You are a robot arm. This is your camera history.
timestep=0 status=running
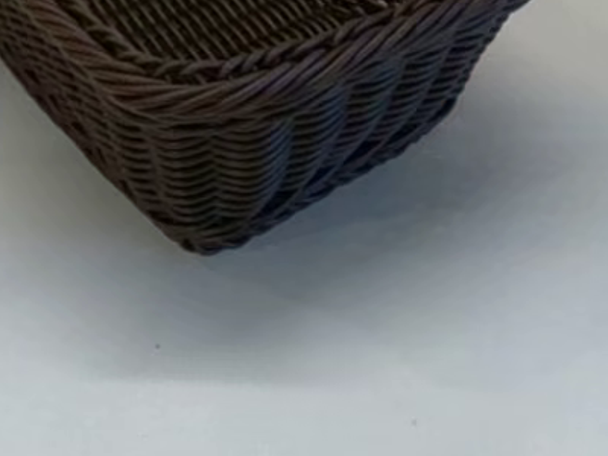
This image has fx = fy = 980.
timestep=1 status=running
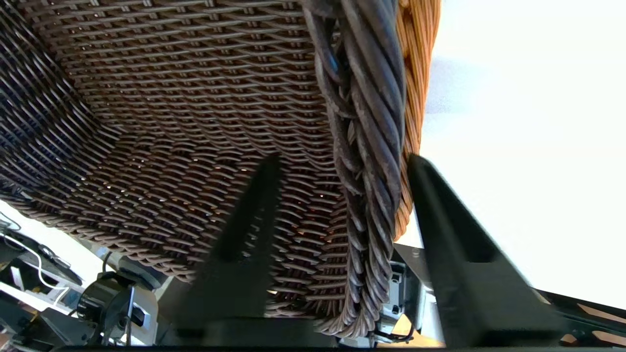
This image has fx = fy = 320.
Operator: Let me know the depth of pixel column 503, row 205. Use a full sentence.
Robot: The image puts pixel column 503, row 205 at a depth of 25.5 cm.
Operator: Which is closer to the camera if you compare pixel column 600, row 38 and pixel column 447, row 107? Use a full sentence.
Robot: In the comparison between pixel column 600, row 38 and pixel column 447, row 107, the closer to the camera is pixel column 600, row 38.
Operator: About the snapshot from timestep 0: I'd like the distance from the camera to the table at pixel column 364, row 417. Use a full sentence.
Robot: The distance between the lens and the table at pixel column 364, row 417 is 30.1 cm.
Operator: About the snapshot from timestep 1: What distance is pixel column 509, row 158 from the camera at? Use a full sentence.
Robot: The distance from the camera to pixel column 509, row 158 is 22.7 cm.
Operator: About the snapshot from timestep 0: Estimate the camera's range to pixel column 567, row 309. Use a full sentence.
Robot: In camera coordinates, pixel column 567, row 309 has a depth of 33.2 cm.
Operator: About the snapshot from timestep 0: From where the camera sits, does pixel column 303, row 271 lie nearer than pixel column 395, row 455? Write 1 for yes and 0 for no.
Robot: 0
